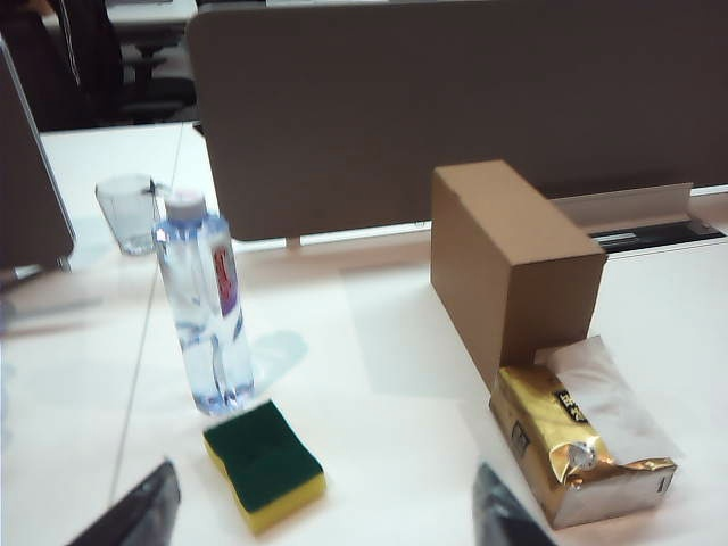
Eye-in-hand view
Robot, how far are your fingertips from the sponge @ (263,462), in centimeters? approximately 38.3 centimeters
